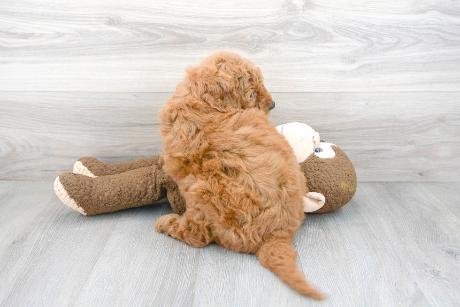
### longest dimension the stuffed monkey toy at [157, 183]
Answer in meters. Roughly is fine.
0.50 m

